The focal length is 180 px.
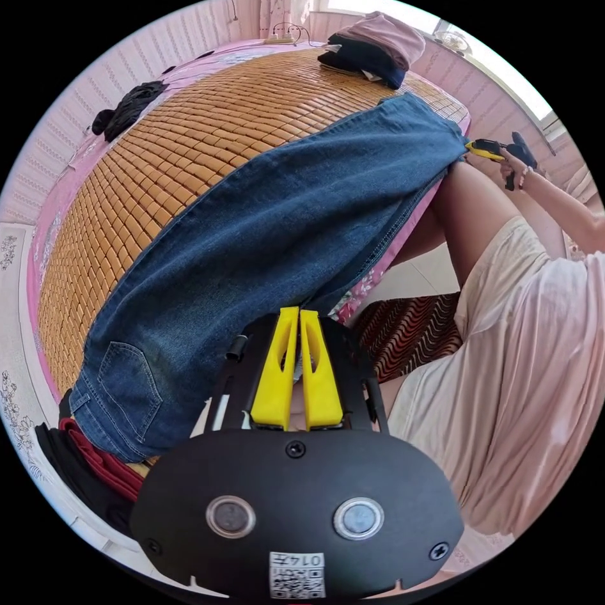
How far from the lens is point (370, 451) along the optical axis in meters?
0.043

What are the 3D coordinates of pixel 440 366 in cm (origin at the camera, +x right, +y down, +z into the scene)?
(20.7, 9.4, 21.3)

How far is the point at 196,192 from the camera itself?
23.7 cm

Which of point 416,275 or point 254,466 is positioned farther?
point 416,275

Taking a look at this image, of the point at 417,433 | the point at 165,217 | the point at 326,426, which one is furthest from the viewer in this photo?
the point at 165,217

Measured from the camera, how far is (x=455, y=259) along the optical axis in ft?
1.055

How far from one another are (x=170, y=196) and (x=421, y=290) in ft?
3.570

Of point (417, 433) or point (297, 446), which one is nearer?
point (297, 446)

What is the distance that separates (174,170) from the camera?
246 millimetres

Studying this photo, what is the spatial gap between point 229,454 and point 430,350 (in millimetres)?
393

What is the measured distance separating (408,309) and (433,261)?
2.197 ft

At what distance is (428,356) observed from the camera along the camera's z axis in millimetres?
305

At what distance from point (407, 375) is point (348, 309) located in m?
0.143

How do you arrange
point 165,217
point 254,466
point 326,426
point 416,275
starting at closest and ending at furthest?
point 254,466
point 326,426
point 165,217
point 416,275

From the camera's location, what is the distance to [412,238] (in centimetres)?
49.7

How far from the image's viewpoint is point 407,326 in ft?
1.388

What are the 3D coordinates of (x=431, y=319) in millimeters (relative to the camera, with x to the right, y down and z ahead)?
(293, 37, 348)

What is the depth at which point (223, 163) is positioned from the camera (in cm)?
24.5

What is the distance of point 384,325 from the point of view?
54.4 centimetres

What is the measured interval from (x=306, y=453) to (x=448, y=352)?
1.148ft

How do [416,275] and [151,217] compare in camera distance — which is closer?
[151,217]

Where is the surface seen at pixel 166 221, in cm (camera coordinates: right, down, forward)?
(-22.5, -13.6, 23.2)

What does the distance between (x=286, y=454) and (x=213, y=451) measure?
0.077 ft
